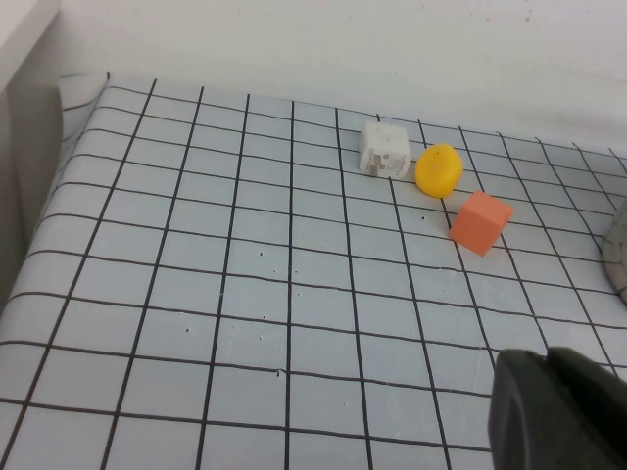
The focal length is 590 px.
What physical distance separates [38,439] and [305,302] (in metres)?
0.189

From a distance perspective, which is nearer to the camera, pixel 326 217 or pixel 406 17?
pixel 326 217

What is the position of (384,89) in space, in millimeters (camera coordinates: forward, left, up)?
(661, -83, 172)

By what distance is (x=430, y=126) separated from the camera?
67.7 cm

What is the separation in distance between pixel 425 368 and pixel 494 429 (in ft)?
0.976

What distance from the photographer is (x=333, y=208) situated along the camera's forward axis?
1.701 ft

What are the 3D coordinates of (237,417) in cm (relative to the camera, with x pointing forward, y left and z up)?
(34.5, 4.2, -10.1)

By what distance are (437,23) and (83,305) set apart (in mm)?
452

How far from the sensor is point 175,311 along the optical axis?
1.294 ft

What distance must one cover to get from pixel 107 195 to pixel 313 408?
0.794 feet

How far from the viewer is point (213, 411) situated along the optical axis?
34.5 cm

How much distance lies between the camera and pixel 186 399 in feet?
1.139

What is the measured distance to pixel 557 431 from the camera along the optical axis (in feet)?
0.266

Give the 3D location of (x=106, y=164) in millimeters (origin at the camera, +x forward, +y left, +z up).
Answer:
(504, 172, 68)

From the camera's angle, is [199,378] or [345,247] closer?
[199,378]

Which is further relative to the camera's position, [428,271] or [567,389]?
[428,271]

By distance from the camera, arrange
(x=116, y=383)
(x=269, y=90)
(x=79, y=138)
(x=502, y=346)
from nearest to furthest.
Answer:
(x=116, y=383)
(x=502, y=346)
(x=79, y=138)
(x=269, y=90)

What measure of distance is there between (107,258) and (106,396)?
116 millimetres

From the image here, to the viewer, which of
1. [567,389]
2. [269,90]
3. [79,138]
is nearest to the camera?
[567,389]

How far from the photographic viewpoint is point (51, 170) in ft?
2.251

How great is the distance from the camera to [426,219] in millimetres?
534

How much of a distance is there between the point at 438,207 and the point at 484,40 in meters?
0.209

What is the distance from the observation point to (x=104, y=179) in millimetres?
487
